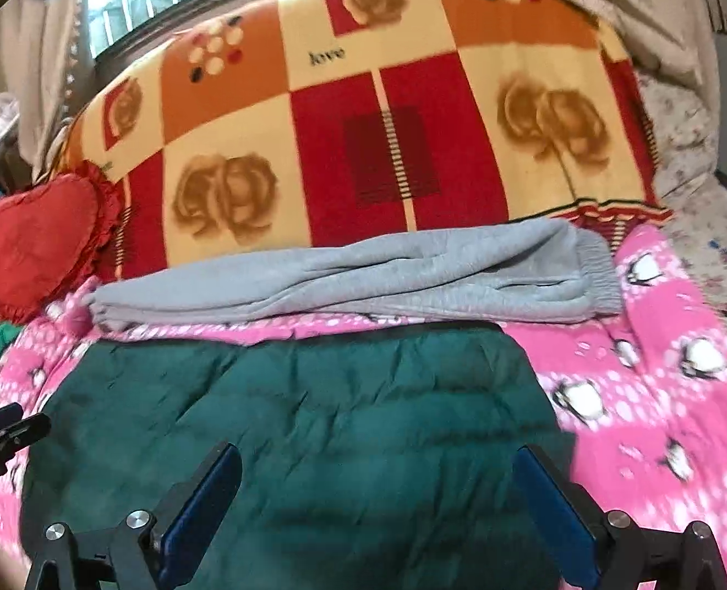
The point at 482,162 has a depth from the camera of 16.7 inches.
Measured from the camera, the point at 427,450 is 7.6 inches away.
The camera depth at the point at 476,174 is 16.8 inches.
The camera depth at the point at 367,65 is 16.7 inches.
